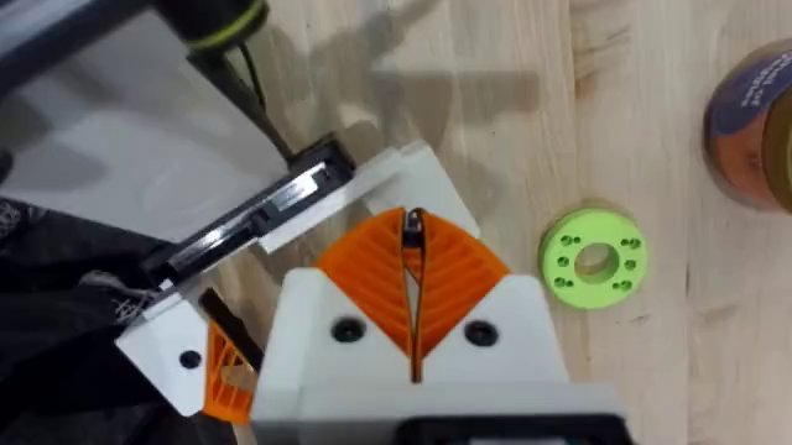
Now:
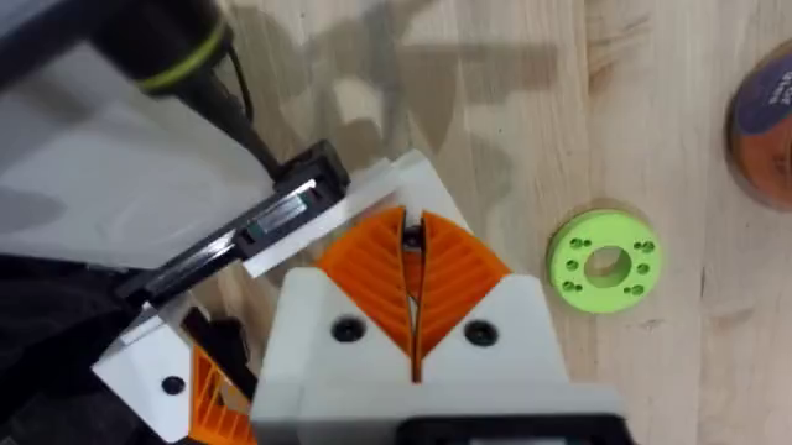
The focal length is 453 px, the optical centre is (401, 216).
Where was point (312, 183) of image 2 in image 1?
[322, 165]
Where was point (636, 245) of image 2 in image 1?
[623, 242]
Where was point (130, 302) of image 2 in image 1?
[154, 275]
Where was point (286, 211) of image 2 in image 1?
[299, 191]
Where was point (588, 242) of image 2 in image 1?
[578, 240]
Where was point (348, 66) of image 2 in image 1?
[349, 72]
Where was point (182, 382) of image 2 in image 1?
[199, 356]
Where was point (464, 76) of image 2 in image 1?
[459, 82]
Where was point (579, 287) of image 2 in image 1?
[570, 283]
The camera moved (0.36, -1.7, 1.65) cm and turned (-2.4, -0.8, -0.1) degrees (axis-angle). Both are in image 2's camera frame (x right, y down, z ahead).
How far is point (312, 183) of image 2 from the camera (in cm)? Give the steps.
Match in image 1: (322, 165)
Lens distortion: small
Corrected for the turn = (322, 165) rotated by (2.4, 0.8, 0.1) degrees = (328, 146)
Shift in y = 146 - 183 = -37 px
Pixels from centre = 146 - 216 = -70 px
Depth = (focal length · move down - pixels from centre · move ahead) / shift = (453 · (-1.7) - (-70) · 1.65) / (-37) = (-770.1 - (-115.5)) / (-37) = -654.6 / (-37) = 17.7 cm
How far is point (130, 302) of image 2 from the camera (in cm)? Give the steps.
Match in image 1: (154, 275)
Lens distortion: small
Corrected for the turn = (154, 275) rotated by (2.4, 0.8, 0.1) degrees = (163, 255)
Shift in y = 255 - 302 = -47 px
Pixels from centre = 255 - 216 = 39 px
Depth = (focal length · move down - pixels from centre · move ahead) / shift = (453 · (-1.7) - 39 · 1.65) / (-47) = (-770.1 - 64.35) / (-47) = -834.45 / (-47) = 17.8 cm
